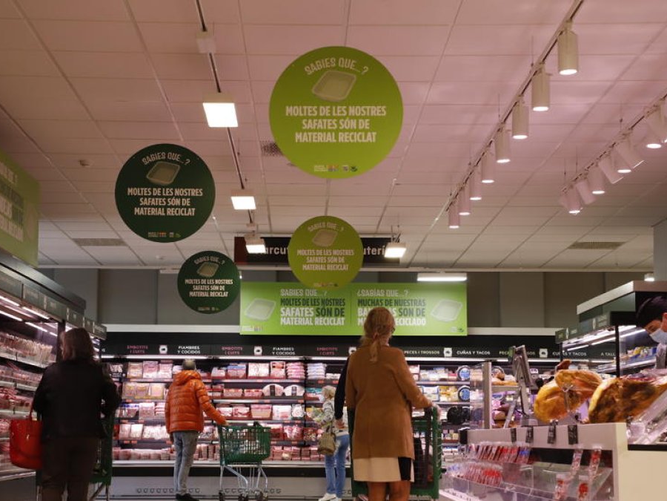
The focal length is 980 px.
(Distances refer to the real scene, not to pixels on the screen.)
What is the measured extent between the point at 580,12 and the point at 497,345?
9.76 m

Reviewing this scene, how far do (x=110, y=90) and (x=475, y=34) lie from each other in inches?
124

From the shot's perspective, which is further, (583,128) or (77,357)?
(583,128)

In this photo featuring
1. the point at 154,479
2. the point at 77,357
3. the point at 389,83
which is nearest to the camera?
the point at 389,83

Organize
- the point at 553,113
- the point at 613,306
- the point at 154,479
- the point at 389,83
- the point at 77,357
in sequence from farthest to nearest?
1. the point at 154,479
2. the point at 613,306
3. the point at 553,113
4. the point at 77,357
5. the point at 389,83

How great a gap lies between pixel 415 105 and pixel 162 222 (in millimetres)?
2400

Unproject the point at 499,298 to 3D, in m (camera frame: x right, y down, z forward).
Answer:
(2.80, 0.82, 16.61)

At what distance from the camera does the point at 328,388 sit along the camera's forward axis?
13253 millimetres

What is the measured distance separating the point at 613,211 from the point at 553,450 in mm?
8917

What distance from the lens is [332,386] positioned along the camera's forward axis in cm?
1479

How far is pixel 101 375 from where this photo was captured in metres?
7.10

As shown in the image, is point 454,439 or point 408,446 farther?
point 454,439

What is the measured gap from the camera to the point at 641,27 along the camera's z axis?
22.4 feet

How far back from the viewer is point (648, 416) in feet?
11.0

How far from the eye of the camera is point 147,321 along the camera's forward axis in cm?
1632

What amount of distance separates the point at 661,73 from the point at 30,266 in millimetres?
6194

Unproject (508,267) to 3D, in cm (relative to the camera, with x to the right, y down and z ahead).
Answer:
(295, 29, 1653)

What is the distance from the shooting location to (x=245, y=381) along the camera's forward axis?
15.5 meters

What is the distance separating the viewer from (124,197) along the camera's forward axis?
7940 mm

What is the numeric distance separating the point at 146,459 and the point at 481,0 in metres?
10.3

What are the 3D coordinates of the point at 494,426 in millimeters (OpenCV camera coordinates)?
(1056, 1152, 6431)

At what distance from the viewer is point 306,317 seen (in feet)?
50.9

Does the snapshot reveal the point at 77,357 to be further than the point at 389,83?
Yes
